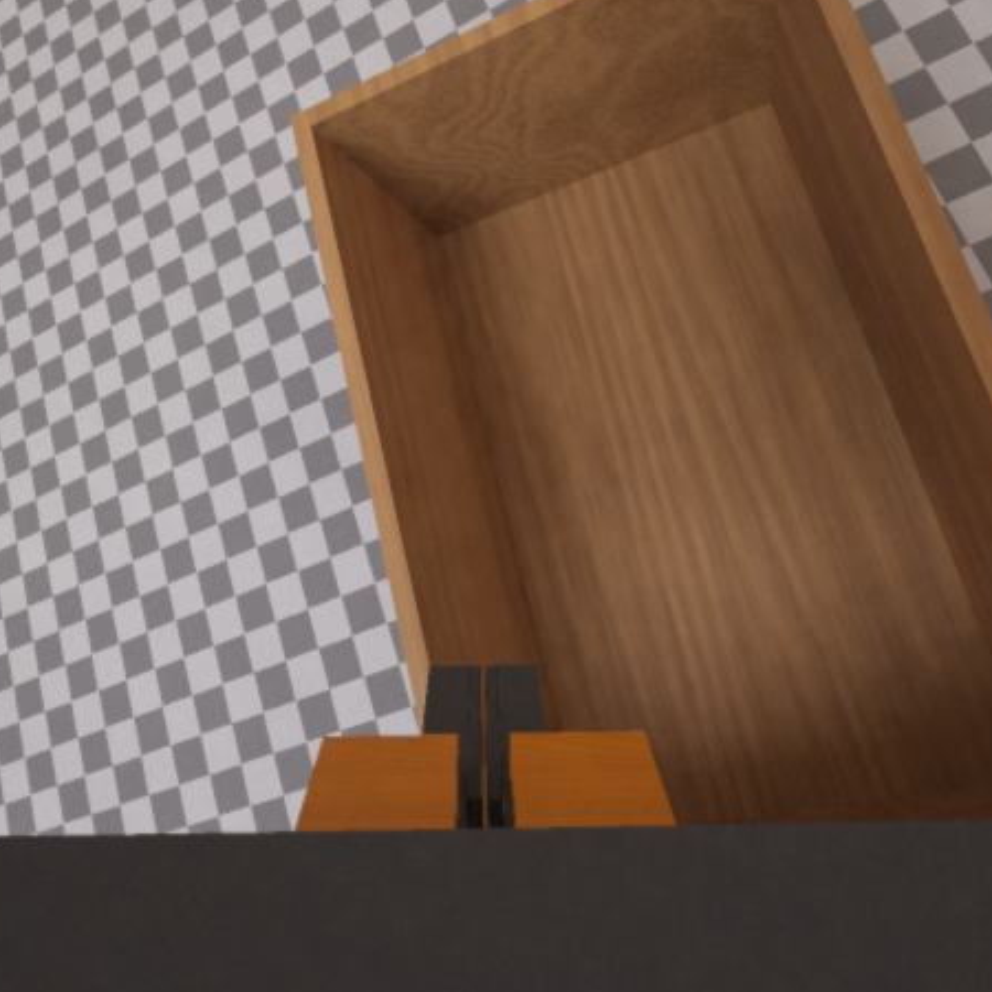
Q1. How far away is the bin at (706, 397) from the hand's fingertips, in centimeters?
A1. 13.8 centimetres

Q2. Compute the up-down displacement of the point at (351, 151) from the gripper's pointing axis in the gripper frame. Give it in centimeters.
A2. 9.4 centimetres up

Q3. How distant is the point at (660, 642) from the gripper fingertips, in centimeters?
A3. 12.0 centimetres

Q4. how much further forward from the gripper tips to the point at (887, 624)
Give it in centimeters.
A4. 8.3 centimetres

Q5. If the hand keeps moving straight where it points, how far until the fingertips are level with the point at (351, 151), in centimeters?
A5. 11.0 centimetres

Q6. For the point at (887, 624), what's the left/right correction for the gripper, in centimeters?
A6. 10.8 centimetres right

